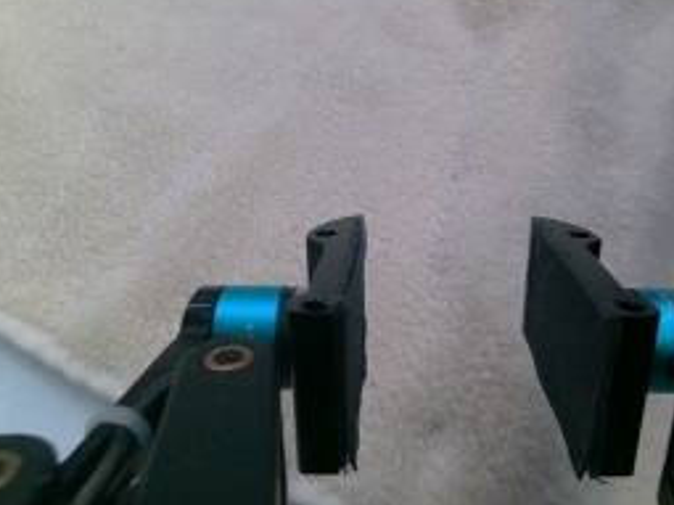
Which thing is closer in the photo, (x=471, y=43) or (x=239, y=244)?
(x=239, y=244)

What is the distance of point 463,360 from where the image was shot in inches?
5.67

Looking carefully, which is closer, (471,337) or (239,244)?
(471,337)

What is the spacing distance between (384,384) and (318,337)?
7.2cm

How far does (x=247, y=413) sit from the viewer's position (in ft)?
0.204

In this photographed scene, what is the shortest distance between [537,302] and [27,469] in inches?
3.21

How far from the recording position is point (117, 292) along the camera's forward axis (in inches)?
6.57

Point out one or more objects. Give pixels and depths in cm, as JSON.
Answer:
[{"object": "towel", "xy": [228, 91], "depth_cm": 20.6}]

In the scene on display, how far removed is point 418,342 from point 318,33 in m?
0.132

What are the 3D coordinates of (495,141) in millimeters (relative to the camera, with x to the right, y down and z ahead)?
(52, -36, 181)

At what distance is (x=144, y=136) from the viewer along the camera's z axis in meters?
0.197

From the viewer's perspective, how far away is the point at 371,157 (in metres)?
0.185

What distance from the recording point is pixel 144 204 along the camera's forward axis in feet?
0.598

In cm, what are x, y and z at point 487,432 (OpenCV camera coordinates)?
(3.6, 4.3, 13.5)

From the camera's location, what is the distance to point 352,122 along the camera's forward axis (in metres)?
0.193

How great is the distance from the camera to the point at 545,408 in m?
0.137

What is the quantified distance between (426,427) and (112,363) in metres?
0.083
